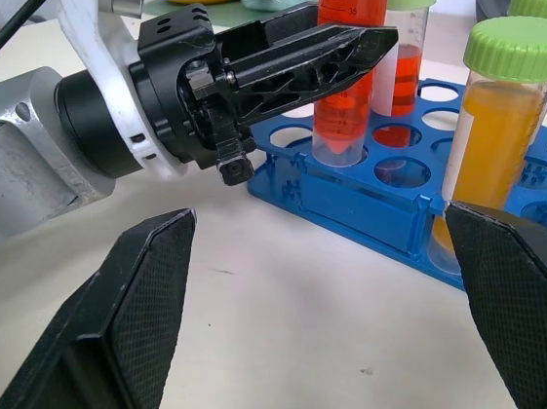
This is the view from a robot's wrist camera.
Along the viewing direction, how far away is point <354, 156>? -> ~20.4cm
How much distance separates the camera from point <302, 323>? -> ~18.1cm
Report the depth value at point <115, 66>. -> ~13.9cm
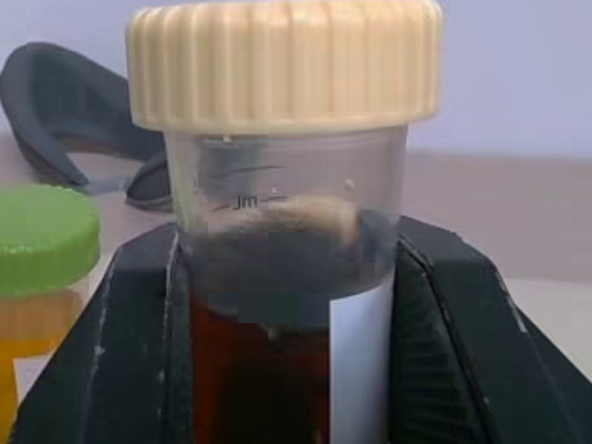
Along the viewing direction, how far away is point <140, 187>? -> ~44.1cm
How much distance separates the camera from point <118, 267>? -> ~7.9cm
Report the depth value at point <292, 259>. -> ~7.5cm
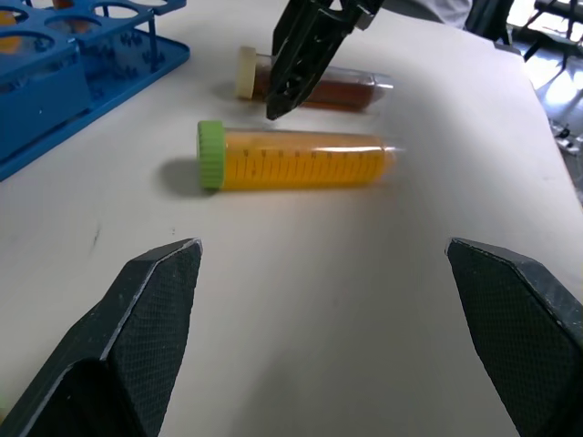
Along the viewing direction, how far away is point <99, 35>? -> ~19.7cm
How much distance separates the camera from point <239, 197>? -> ~19.1cm
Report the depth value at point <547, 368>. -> ~6.2cm
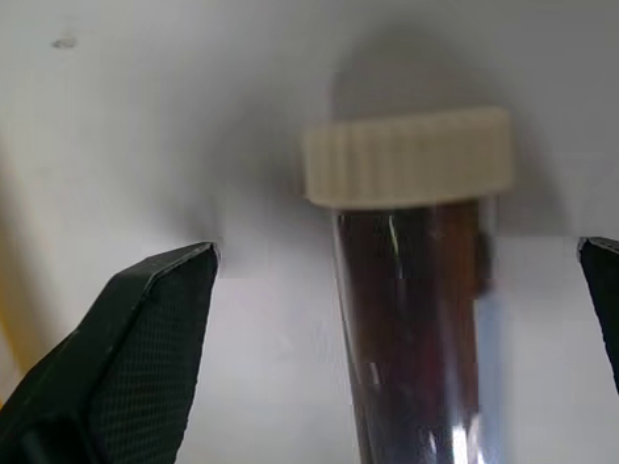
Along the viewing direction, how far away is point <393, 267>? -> ~8.6cm
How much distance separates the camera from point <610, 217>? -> ~10.0cm
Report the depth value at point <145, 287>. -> ~7.3cm
